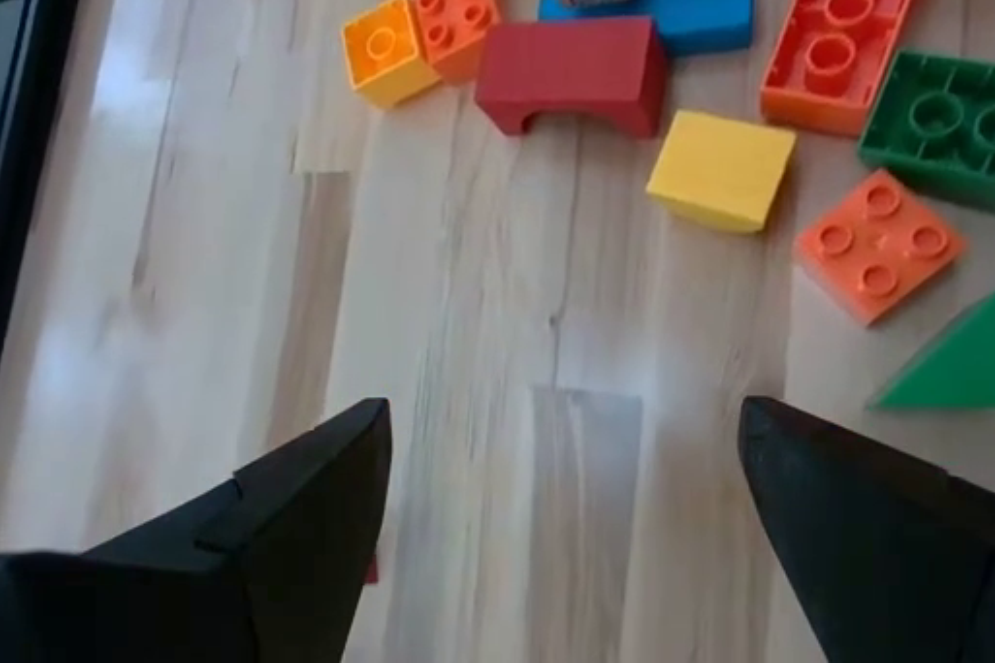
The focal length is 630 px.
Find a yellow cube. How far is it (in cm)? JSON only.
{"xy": [722, 161], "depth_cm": 19.4}
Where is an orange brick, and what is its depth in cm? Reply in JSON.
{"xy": [877, 245], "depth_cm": 17.5}
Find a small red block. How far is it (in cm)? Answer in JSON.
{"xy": [584, 64], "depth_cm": 20.8}
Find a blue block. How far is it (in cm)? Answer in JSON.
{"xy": [697, 2], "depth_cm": 21.2}
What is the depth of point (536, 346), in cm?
23.0
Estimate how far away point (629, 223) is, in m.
0.224
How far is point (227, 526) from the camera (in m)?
0.063
